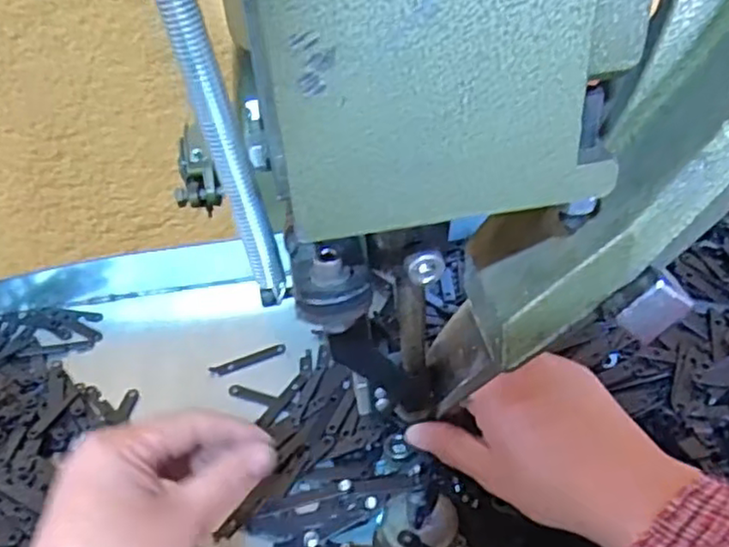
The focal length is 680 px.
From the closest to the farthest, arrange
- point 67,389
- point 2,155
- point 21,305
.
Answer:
point 67,389 < point 21,305 < point 2,155

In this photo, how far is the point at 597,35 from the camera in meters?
0.168

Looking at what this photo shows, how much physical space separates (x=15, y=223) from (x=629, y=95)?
1.329m

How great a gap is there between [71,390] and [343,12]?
388 millimetres

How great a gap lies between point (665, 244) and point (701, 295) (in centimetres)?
27.9

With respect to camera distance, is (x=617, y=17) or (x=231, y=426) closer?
(x=617, y=17)

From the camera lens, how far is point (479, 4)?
15.8 cm

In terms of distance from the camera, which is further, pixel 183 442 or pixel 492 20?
pixel 183 442

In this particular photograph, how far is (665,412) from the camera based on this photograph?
385mm

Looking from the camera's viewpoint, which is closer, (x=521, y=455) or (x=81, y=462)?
(x=81, y=462)

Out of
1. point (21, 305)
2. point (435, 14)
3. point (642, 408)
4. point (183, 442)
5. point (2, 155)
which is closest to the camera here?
point (435, 14)

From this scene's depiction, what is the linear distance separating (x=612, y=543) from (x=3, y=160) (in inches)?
49.22

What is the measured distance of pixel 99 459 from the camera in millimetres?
285

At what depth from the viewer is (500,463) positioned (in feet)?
1.067

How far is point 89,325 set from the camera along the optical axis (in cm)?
51.8

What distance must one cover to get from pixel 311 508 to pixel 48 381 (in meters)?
0.212

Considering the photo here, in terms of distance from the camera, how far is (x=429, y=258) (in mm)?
224

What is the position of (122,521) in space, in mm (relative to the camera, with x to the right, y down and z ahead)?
(-97, 99, 273)

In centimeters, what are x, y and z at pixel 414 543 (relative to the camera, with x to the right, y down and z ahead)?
(2.5, 13.6, 34.2)

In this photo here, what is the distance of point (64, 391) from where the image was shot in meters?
0.460

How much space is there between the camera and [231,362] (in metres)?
0.477

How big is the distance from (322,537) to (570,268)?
0.223 m

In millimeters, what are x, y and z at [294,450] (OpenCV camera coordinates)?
(-42, 106, 408)
